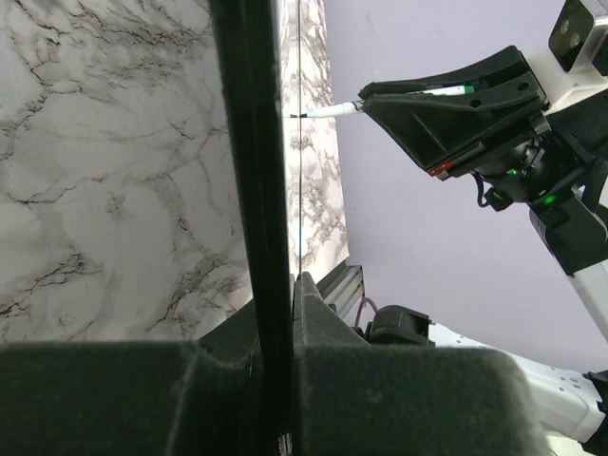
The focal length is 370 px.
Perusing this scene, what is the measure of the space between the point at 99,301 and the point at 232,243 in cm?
14.4

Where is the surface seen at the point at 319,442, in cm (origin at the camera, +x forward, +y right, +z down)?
(2.9, 0.1, 1.7)

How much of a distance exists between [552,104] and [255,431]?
30.9 centimetres

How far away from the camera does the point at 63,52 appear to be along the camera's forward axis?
0.19 metres

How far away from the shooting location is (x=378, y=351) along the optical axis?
0.03m

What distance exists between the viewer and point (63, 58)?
0.637ft

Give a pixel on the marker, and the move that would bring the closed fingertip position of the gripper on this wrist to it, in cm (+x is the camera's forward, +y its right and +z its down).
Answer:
[332, 111], offset (14.4, 2.7, -11.4)

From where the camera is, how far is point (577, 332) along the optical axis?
0.68 m

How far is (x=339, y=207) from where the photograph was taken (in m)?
0.70

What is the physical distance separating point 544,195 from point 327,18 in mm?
565

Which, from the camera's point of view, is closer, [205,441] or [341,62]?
[205,441]

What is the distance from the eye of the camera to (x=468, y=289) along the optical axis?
2.390 feet

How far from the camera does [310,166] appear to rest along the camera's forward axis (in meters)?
0.56

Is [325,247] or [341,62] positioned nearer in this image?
[325,247]

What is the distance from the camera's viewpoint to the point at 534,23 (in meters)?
0.61

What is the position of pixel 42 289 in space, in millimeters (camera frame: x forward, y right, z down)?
(177, -127, 27)

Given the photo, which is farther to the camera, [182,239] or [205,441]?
[182,239]

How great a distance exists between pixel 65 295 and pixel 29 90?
0.10 meters
